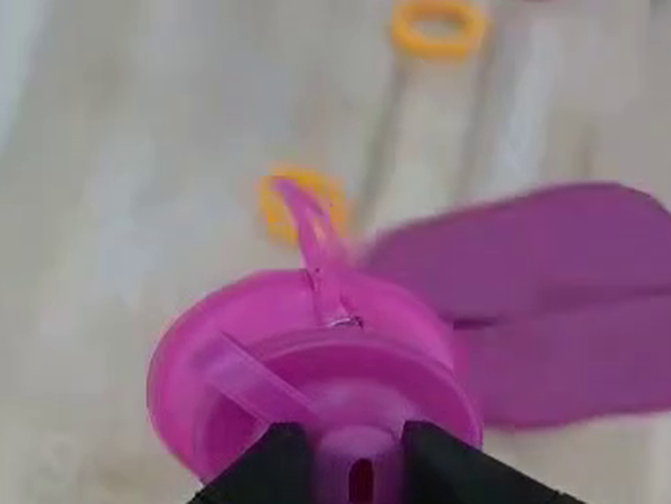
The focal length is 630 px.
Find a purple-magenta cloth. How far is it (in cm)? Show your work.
Pixel: (579, 288)
Endpoints: (536, 191), (569, 421)
Span in pixels = sqrt((569 - 536)**2 + (421 - 191)**2) = 232 px
Physical span ~ 11.5 cm
Distance = focal length * physical span / span in pixels = 630 * 11.5 / 232 = 31.2 cm
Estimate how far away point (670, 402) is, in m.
0.310
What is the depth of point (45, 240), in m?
0.277
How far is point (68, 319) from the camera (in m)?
0.272
